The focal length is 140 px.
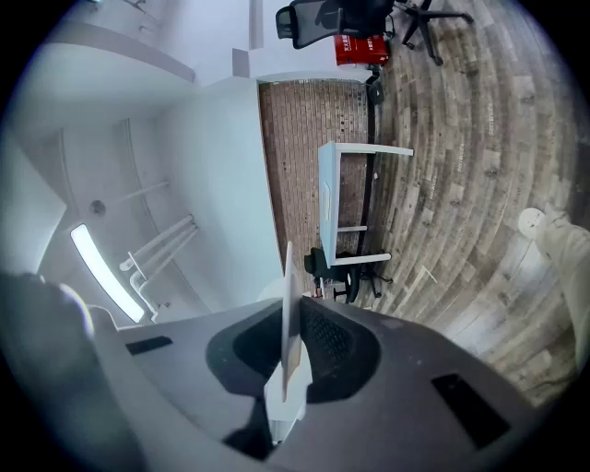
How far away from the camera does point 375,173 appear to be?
169.8 centimetres

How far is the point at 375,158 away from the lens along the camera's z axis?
1622 mm

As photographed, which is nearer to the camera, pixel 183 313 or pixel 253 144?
pixel 253 144

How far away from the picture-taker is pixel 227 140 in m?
1.526

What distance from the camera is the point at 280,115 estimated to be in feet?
4.863

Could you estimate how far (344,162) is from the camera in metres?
1.744

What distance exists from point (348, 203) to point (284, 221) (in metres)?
1.050

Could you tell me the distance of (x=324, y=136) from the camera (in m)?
1.598

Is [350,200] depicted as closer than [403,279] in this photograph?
No

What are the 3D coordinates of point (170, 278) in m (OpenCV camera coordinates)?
(-2.227, 0.807, 1.900)

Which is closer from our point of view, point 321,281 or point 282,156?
point 282,156

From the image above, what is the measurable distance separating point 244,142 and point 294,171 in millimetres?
769

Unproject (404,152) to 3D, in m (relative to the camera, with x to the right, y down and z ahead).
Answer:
(0.950, -0.711, 0.943)

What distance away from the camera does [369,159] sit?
1.685m

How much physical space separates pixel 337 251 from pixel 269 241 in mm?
1232

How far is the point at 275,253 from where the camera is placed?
2.376m

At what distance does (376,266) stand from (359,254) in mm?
639

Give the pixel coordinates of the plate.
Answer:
[288, 314]
